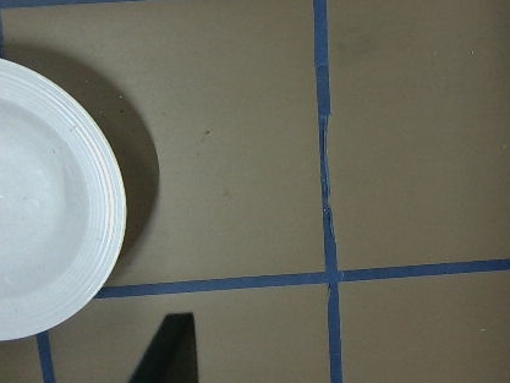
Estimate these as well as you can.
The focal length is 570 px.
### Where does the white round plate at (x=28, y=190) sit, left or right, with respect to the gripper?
Left.

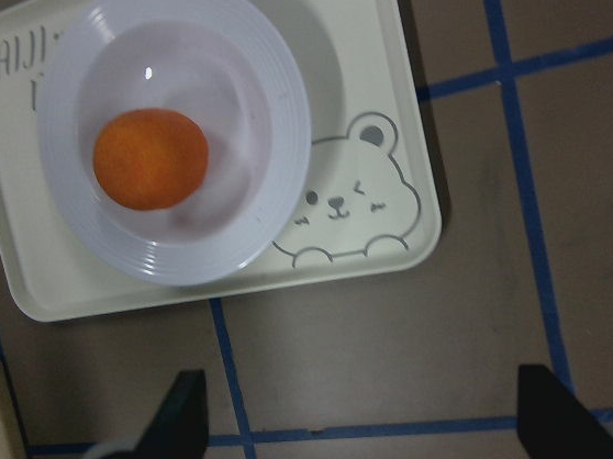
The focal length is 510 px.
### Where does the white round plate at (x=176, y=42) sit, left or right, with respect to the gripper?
Left.

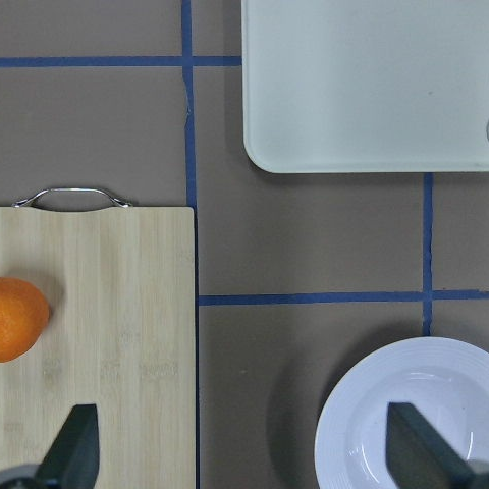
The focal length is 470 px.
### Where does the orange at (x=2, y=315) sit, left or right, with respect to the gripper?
Left.

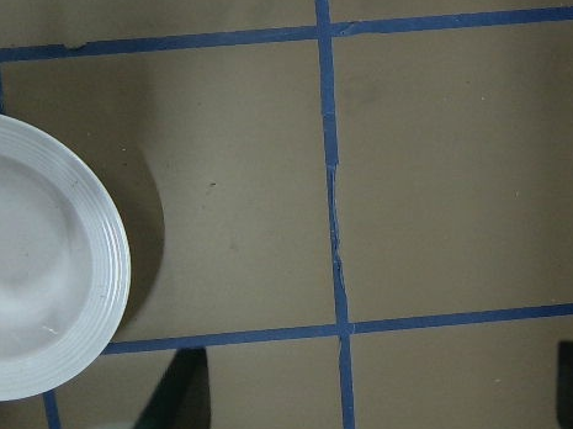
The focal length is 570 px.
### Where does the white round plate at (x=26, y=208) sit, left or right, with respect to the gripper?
Left.

